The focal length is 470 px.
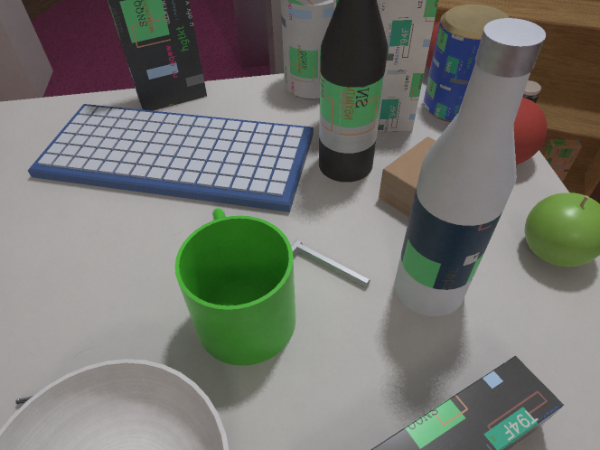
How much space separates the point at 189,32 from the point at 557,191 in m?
0.45

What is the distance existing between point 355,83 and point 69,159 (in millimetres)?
328

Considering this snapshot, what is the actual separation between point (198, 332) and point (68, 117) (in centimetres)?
39.7

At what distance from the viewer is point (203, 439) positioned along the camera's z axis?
31.8 centimetres

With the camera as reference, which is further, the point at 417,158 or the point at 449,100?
the point at 449,100

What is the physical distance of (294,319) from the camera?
1.267ft

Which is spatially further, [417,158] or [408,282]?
[417,158]

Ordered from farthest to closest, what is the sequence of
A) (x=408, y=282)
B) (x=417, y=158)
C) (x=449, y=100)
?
(x=449, y=100) → (x=417, y=158) → (x=408, y=282)

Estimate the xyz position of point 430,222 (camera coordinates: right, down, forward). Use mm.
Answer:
(90, -1, 331)

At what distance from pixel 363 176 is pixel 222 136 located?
0.17 meters

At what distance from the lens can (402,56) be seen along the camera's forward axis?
19.80 inches

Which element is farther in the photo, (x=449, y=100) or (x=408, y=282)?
(x=449, y=100)

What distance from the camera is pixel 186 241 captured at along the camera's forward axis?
0.35 m

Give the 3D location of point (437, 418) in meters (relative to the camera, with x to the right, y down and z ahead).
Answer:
(0.089, 0.126, 0.307)

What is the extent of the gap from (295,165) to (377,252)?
5.33 inches

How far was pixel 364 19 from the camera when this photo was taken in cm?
39.9

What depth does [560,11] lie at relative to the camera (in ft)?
4.42

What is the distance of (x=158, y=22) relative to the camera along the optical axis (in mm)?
543

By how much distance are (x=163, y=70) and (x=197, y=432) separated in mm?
434

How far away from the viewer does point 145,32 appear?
0.54 meters

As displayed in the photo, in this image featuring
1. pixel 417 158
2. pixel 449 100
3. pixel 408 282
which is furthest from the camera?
pixel 449 100

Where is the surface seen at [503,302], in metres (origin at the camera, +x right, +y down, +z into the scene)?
(0.175, 0.067, 0.413)

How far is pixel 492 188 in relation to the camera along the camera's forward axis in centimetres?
29.8
